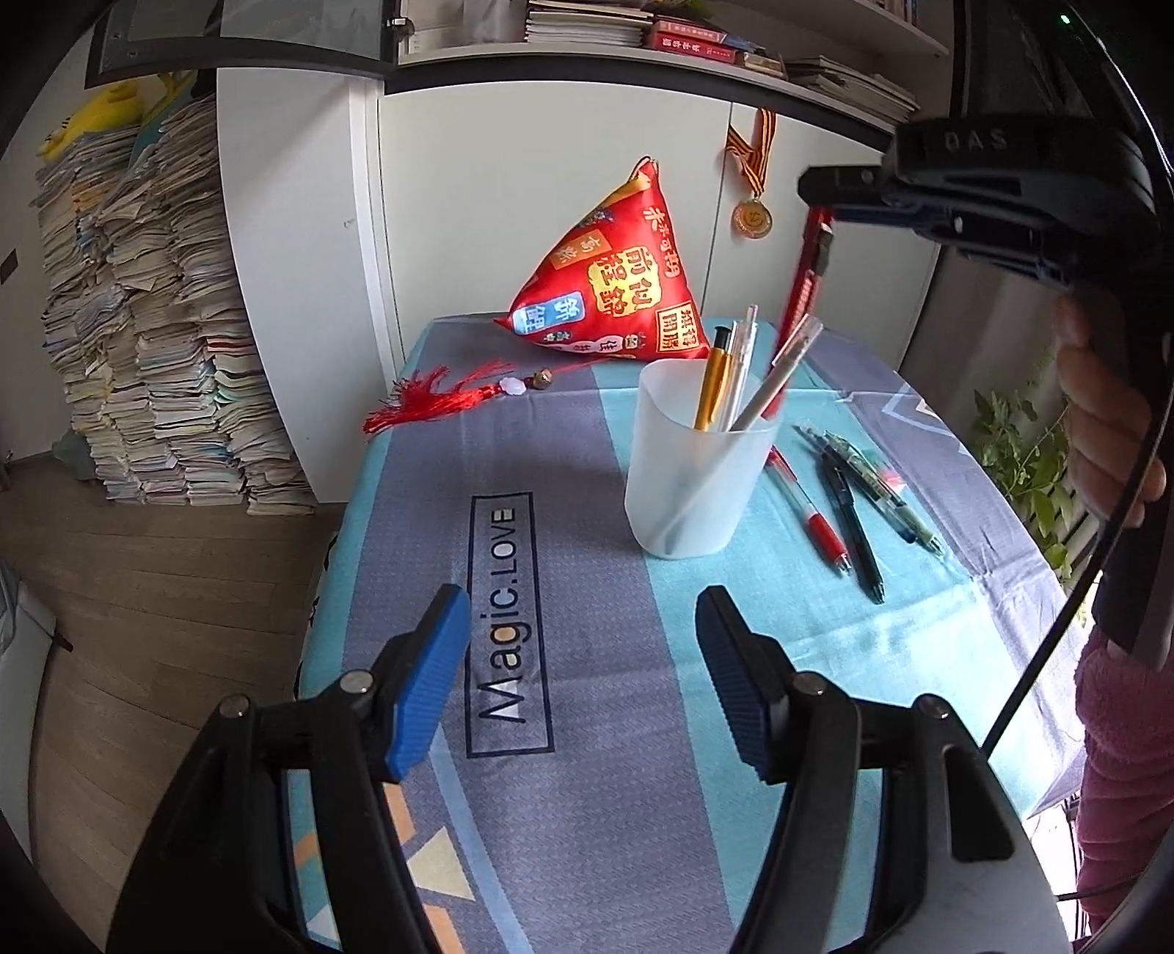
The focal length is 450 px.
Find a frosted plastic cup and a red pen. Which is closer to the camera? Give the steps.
Frosted plastic cup: pixel (690, 481), depth ≈ 21.6 cm
Red pen: pixel (829, 544), depth ≈ 26.2 cm
Depths: 21.6 < 26.2
Closer to the camera: frosted plastic cup
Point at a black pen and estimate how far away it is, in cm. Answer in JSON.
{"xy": [837, 485], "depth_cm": 30.6}
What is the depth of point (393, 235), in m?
0.57
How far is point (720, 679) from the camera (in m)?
0.09
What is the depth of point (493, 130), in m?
0.49
